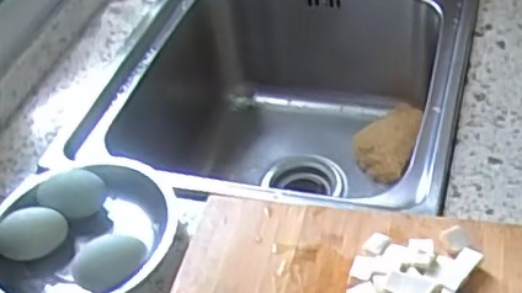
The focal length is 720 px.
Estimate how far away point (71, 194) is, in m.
0.638
